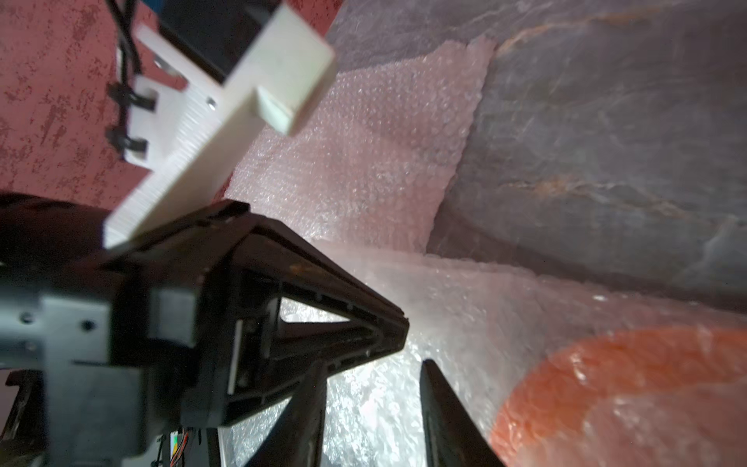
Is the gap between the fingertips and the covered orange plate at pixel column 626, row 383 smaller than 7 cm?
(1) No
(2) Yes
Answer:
1
